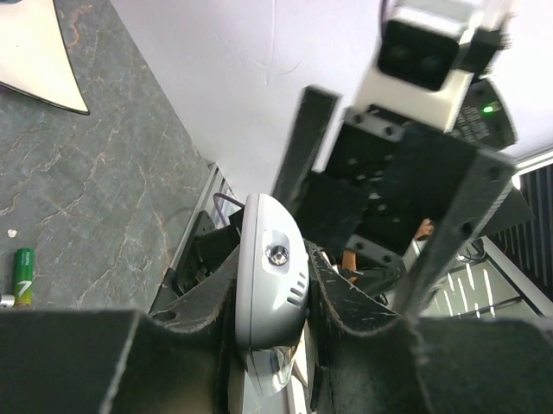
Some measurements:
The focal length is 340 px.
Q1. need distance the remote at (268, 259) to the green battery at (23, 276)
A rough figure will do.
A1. 242 millimeters

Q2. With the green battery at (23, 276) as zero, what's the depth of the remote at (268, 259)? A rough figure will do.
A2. -154 millimeters

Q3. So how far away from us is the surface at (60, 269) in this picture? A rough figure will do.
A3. 282 millimeters

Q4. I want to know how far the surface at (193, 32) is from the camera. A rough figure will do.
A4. 634 millimeters

